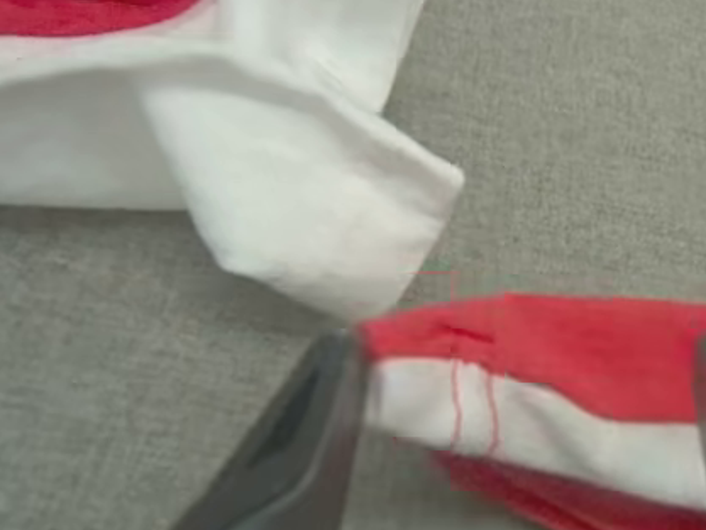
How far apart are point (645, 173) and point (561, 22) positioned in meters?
0.062

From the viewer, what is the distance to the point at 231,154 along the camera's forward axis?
135 millimetres

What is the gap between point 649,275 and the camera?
0.539 ft

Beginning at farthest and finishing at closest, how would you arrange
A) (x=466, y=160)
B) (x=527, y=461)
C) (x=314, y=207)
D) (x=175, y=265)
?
(x=466, y=160) > (x=175, y=265) > (x=314, y=207) > (x=527, y=461)

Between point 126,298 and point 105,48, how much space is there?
42 mm

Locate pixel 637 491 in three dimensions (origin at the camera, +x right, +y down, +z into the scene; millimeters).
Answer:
(41, 32, 112)

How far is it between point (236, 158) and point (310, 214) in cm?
1.4

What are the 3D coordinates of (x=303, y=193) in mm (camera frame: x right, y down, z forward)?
(-7, -11, 135)

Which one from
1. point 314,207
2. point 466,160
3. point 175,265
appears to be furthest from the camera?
point 466,160

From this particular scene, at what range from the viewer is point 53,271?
15.4 centimetres

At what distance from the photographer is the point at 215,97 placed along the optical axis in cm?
13.6

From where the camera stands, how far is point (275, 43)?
15.2 centimetres

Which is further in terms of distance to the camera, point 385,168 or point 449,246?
point 449,246

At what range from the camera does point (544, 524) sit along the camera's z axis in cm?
12.6

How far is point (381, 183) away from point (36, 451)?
2.62 inches

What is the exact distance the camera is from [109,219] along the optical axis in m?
0.163

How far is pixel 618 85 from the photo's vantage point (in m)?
0.208

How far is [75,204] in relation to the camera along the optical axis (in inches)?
6.11

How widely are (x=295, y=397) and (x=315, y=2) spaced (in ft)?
0.286

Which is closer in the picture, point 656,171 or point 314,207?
point 314,207

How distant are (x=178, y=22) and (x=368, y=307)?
67 mm

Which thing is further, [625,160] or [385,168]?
[625,160]

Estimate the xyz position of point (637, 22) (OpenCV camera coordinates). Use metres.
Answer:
(0.082, -0.070, 0.231)
